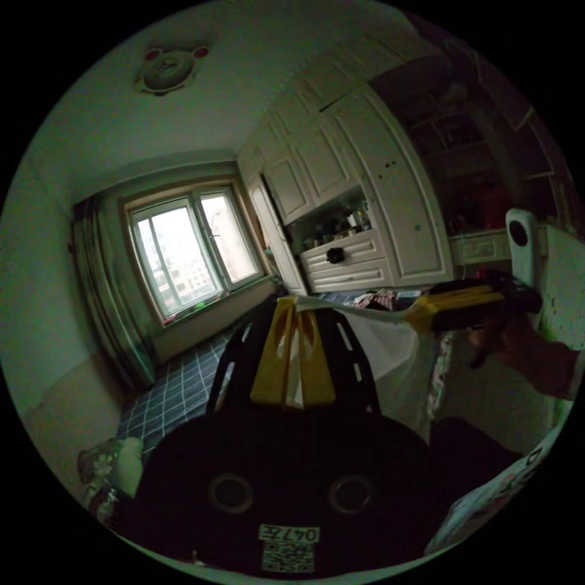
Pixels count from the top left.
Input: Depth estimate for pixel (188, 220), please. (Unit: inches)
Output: 95.9
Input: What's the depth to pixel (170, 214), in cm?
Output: 223.6
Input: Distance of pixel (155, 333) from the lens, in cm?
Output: 186.6
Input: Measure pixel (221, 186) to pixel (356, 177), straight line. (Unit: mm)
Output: 2508
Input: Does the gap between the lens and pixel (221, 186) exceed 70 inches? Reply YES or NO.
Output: YES.
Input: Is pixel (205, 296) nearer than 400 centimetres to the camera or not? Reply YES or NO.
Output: YES.
